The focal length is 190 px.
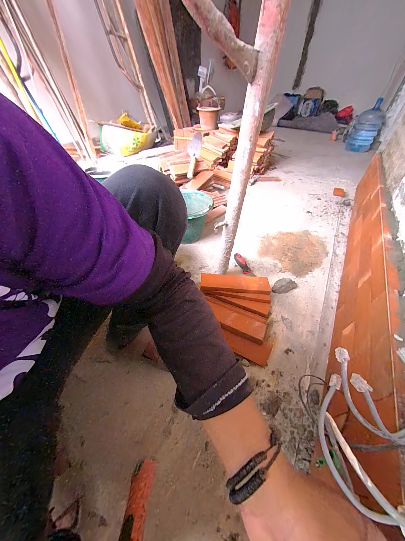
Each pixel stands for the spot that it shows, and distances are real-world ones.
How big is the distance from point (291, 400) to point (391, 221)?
65.2cm

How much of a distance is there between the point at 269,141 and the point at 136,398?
1.78 metres

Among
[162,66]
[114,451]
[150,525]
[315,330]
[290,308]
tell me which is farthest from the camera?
[162,66]

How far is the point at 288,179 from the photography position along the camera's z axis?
58.15 inches

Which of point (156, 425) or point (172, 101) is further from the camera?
point (172, 101)

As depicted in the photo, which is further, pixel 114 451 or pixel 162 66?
pixel 162 66

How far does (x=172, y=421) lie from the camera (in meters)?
0.42

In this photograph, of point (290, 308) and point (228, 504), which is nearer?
point (228, 504)

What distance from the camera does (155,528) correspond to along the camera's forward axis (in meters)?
0.32

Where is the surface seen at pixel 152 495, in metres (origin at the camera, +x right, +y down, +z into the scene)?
(-0.091, 0.409, 0.340)

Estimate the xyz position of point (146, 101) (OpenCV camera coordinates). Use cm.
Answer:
(-58.2, -173.5, 192.4)

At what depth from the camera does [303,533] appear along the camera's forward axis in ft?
0.42

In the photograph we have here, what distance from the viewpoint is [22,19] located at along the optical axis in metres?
1.15

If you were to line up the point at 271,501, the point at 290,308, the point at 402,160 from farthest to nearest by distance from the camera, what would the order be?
the point at 402,160, the point at 290,308, the point at 271,501

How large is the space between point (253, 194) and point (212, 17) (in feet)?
3.45

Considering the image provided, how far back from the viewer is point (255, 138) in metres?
0.38

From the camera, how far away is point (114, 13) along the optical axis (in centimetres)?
150.4

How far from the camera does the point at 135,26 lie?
5.161 feet

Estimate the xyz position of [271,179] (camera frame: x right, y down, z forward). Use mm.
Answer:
(537, -703, 1452)

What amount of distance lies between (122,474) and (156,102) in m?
2.72

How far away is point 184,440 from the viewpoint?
39.2 centimetres

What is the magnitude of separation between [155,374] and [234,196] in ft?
1.64

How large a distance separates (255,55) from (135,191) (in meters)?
0.30
